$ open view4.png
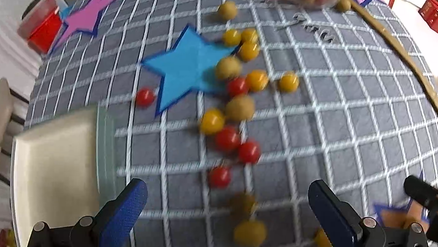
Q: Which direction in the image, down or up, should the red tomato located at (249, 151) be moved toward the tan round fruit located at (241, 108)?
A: Up.
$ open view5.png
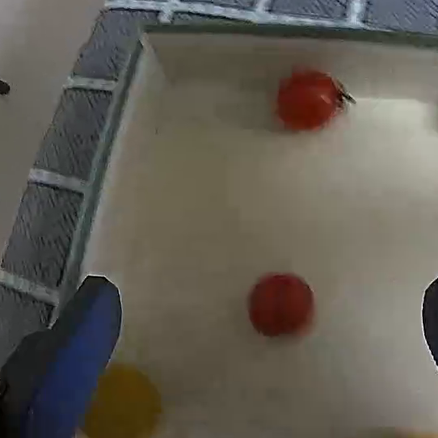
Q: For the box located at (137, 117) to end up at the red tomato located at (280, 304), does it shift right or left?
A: Right.
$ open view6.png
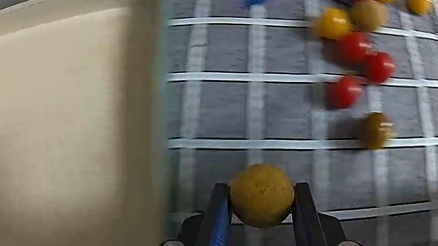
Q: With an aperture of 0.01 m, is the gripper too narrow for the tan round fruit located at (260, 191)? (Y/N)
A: Y.
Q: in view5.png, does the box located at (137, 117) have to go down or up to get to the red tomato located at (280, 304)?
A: Down.
